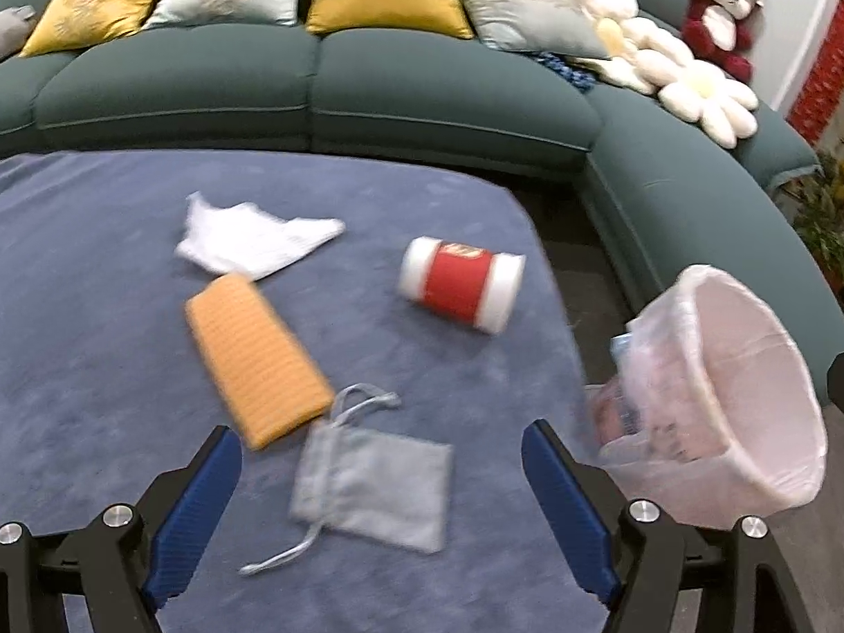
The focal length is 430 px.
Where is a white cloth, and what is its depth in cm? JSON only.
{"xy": [248, 240], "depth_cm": 36.5}
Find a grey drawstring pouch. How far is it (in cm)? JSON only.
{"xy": [382, 487], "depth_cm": 25.7}
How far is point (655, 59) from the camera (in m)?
1.032
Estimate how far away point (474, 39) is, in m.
0.971
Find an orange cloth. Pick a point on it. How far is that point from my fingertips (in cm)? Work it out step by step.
Where the fingertips would meet: pixel (377, 421), depth ≈ 13.1 cm
Orange cloth: pixel (271, 387), depth ≈ 27.7 cm
Ahead = object depth − fingertip depth = 27.7 − 13.1 = 14.6 cm
Right of the fingertips ≈ -7.2 cm
Down from the fingertips ≈ 1.7 cm
Distance = √(ahead² + right² + down²) = √(14.6² + (-7.2)² + 1.7²) = 16.4 cm
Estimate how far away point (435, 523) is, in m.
0.247
